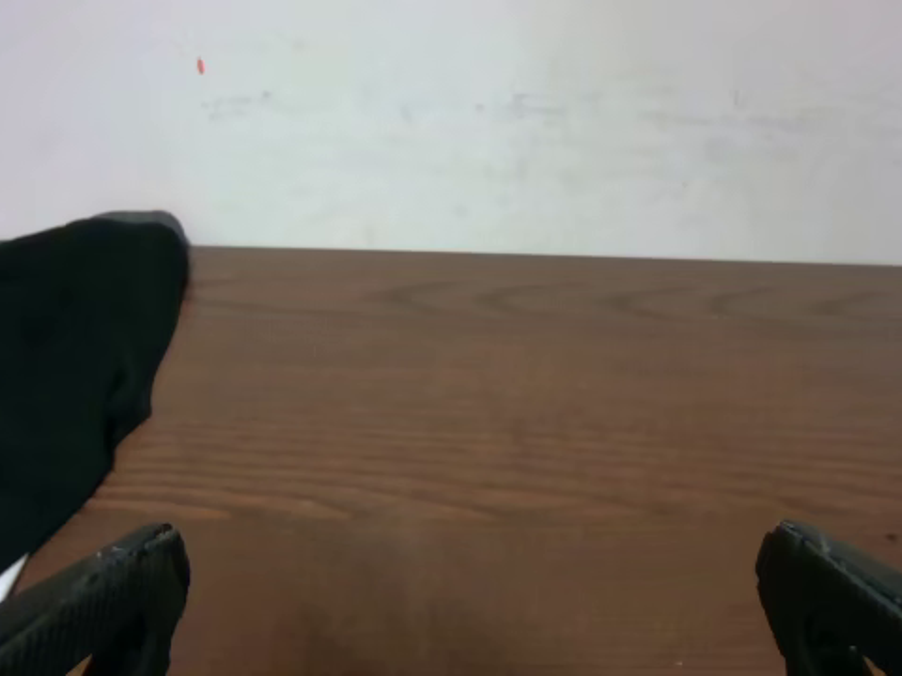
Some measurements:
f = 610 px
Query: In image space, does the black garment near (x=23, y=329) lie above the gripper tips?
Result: Yes.
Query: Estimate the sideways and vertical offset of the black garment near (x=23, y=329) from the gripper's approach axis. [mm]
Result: Shift 307 millimetres left and 102 millimetres down.
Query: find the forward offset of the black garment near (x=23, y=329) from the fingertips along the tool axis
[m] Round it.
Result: 0.30 metres ahead.
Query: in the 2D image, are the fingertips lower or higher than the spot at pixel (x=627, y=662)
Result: The fingertips are higher in the 2D image.
